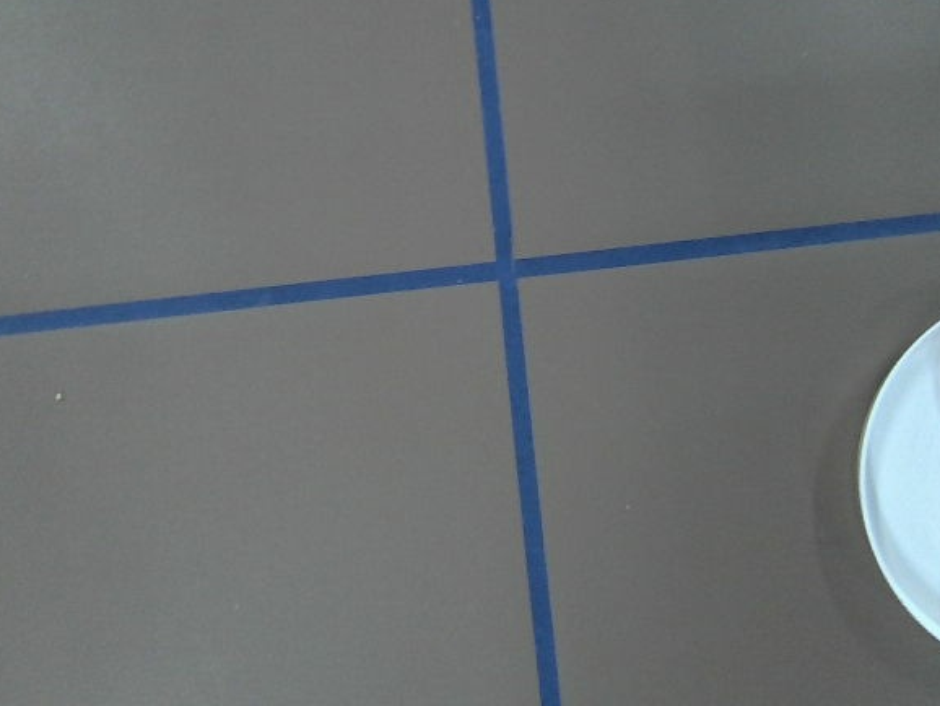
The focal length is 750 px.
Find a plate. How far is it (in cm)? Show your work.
Pixel: (918, 436)
Edge pixels: (931, 327), (931, 633)
Apparent size = 633 − 327 = 306 px
Physical size ≈ 15.1 cm
Distance = focal length × physical size / apparent size = 750 × 15.1 / 306 = 37.0 cm
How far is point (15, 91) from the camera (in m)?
0.392
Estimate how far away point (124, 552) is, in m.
0.379
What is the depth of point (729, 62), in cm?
39.2
